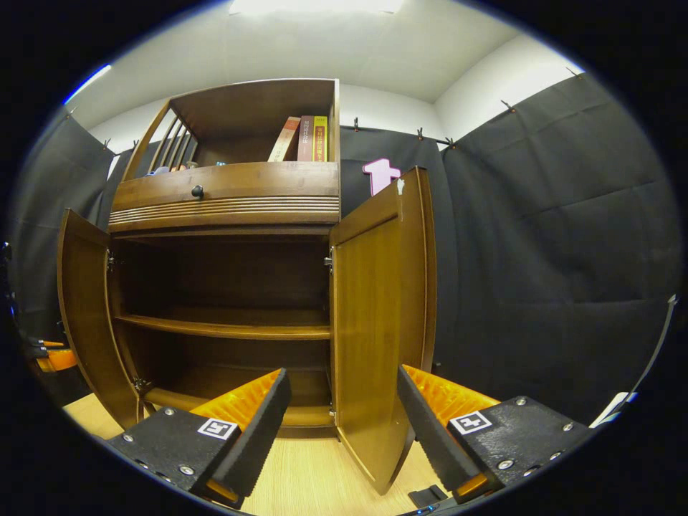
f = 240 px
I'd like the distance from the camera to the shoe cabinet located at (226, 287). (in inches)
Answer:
30.0 in
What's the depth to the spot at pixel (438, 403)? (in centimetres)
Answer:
8.7 cm
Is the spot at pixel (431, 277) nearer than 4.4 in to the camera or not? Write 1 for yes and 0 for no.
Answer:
0
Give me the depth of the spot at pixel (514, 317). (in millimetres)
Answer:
722 mm
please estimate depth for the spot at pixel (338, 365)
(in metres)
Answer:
0.403 m
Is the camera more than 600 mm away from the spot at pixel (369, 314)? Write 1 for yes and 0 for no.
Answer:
0
